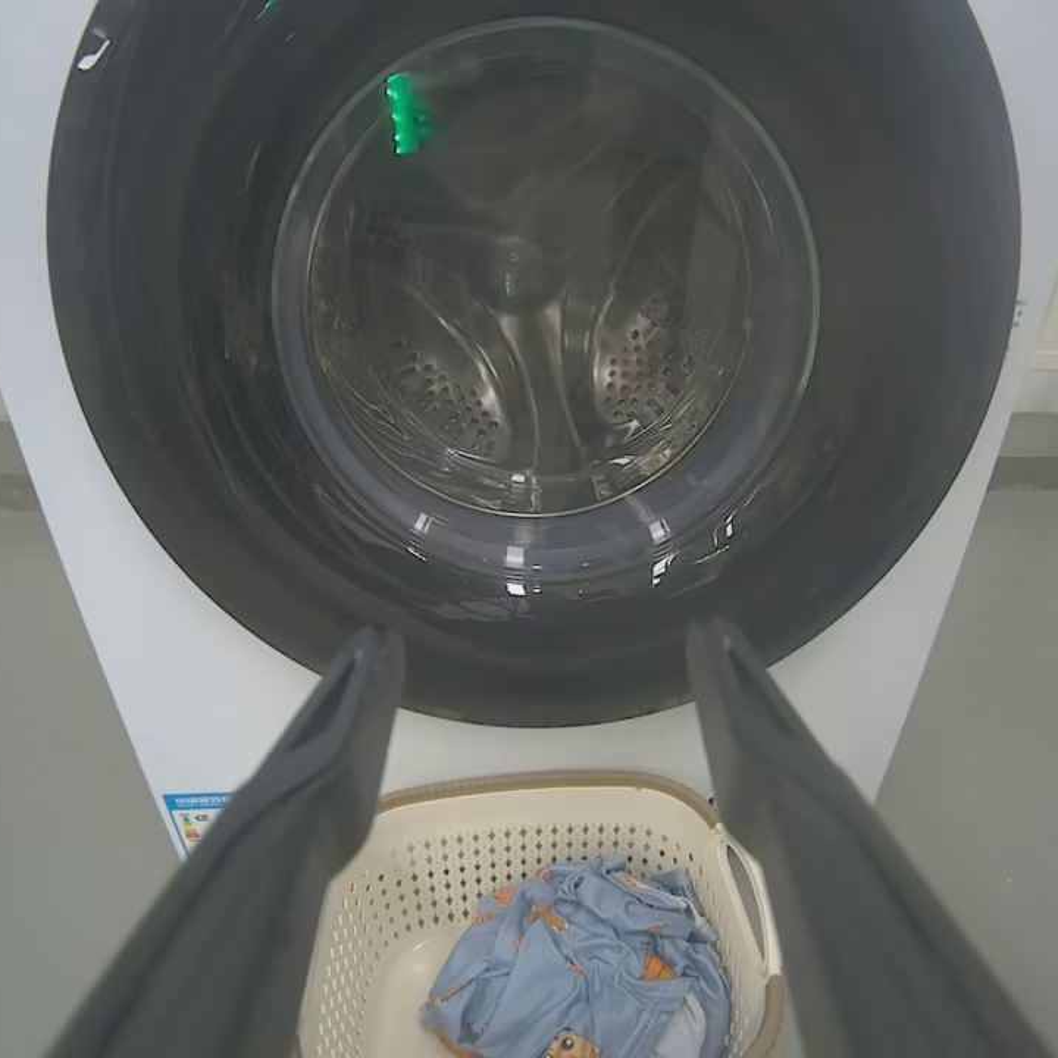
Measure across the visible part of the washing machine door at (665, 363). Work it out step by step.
Actual span ≈ 46.0 cm
Endpoints: (68, 363), (1001, 363)
Apparent span = 1001 - 68 = 933 px
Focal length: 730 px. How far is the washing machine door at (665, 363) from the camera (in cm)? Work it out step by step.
Distance from the camera = focal length * actual span / apparent span = 730 * 46.0 / 933 = 36.0 cm
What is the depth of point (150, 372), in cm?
34.9
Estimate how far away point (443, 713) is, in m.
0.464
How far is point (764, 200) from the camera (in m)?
0.370
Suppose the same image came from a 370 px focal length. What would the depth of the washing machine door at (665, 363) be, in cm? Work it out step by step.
Distance from the camera = focal length * actual span / apparent span = 370 * 46.0 / 933 = 18.2 cm
